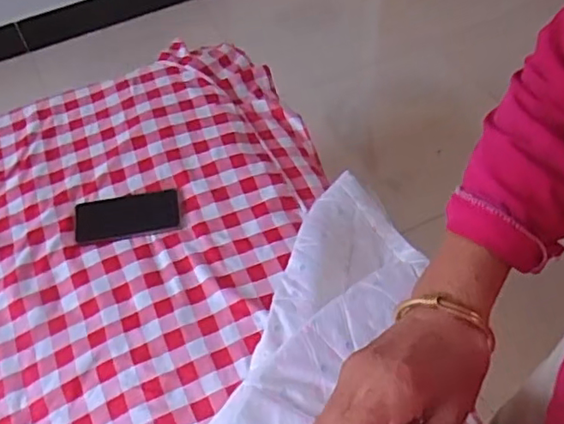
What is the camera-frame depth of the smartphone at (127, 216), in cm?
93.4
